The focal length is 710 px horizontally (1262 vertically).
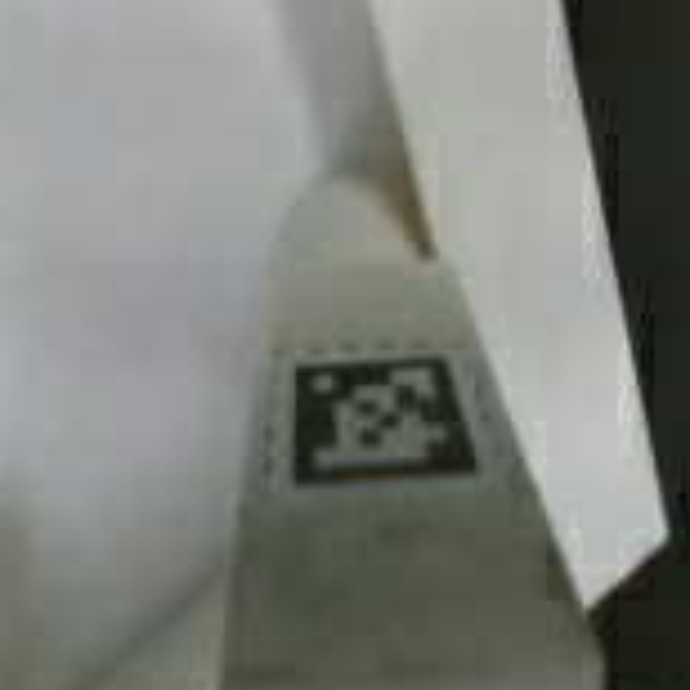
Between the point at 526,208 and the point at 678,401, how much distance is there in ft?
0.21

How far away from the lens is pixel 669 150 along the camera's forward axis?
5.98 inches

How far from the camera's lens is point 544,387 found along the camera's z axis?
130 mm

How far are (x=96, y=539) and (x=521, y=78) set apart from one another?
108mm

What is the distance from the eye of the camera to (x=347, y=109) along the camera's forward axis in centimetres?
14.4

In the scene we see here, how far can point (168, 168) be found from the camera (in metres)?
0.14

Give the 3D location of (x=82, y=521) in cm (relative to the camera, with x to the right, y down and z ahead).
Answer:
(-5.9, 2.3, 16.0)

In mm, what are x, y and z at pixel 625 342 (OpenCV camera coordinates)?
(51, 0, 130)

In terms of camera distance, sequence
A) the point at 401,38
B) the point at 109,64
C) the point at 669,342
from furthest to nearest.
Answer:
the point at 669,342, the point at 109,64, the point at 401,38

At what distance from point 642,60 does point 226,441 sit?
0.10 meters

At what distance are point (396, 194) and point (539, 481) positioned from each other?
0.04m

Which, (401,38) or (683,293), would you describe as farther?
(683,293)

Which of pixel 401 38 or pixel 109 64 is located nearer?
pixel 401 38

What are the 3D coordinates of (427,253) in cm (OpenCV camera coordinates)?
(1.5, -1.0, 13.2)

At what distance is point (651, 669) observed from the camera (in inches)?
7.04

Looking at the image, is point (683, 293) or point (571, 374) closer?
point (571, 374)

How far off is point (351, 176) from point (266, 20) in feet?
0.08

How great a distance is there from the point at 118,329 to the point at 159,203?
1.8 centimetres

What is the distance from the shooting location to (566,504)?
136 mm

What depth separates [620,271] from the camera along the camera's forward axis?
0.16 metres

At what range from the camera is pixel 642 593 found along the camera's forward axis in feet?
0.57

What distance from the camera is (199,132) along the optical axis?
0.469 ft

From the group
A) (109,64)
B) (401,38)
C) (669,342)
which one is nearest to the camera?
(401,38)
